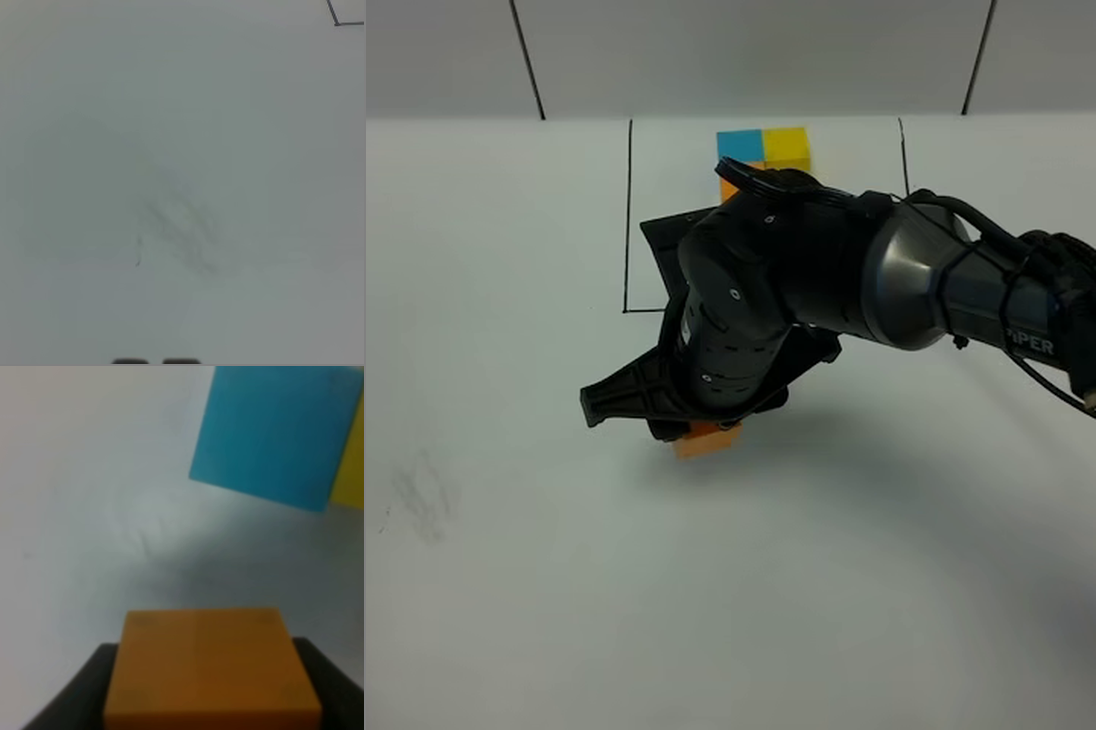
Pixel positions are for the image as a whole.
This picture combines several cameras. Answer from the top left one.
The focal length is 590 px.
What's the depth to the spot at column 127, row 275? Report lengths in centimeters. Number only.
35.4
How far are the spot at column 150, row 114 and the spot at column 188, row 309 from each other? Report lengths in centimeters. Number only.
15.0
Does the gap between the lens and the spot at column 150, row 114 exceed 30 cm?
yes
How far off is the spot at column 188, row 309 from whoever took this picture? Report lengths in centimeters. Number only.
34.5
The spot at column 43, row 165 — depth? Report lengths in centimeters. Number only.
39.4
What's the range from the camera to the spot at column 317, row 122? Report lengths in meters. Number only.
0.431
